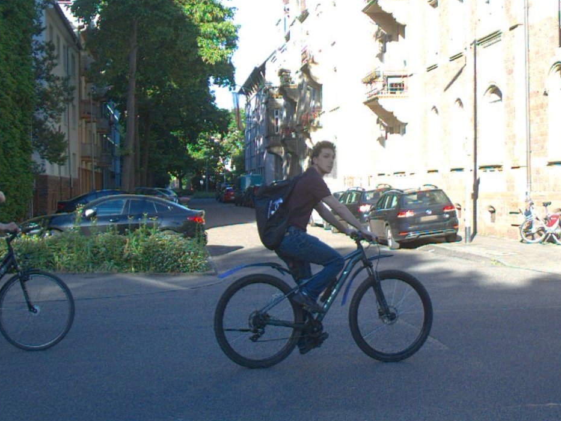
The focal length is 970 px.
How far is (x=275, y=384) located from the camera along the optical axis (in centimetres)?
743

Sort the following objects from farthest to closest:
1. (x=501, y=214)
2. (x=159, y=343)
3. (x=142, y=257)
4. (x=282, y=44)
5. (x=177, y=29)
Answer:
(x=282, y=44) > (x=177, y=29) > (x=501, y=214) > (x=142, y=257) > (x=159, y=343)

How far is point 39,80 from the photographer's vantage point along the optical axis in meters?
42.9

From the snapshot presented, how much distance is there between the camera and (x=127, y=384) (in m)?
7.30

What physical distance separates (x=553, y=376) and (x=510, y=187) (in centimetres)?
1844

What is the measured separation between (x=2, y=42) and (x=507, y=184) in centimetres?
1682

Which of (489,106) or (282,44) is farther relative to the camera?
(282,44)

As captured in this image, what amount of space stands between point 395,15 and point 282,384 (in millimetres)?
29962

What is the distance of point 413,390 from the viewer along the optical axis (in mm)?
7074

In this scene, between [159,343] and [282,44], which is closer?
[159,343]

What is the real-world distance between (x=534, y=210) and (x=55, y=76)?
33.6 metres

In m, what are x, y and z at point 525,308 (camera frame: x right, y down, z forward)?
(2.81, 1.07, 11.09)

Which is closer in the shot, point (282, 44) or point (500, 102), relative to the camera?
point (500, 102)

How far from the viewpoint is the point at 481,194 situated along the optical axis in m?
27.6

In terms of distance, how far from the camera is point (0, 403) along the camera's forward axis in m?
6.85

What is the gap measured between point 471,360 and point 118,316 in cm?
451

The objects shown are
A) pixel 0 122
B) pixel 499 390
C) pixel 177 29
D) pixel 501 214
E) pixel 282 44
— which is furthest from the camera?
pixel 282 44

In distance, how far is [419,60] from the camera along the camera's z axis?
35133 millimetres

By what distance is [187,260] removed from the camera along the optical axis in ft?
59.7

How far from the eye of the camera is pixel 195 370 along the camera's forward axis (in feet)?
25.8

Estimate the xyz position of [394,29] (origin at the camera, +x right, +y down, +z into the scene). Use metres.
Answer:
(4.52, -6.87, 38.28)

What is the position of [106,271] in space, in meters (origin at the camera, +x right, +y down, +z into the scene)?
(-3.20, 1.07, 18.08)

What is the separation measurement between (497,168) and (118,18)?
79.9 ft
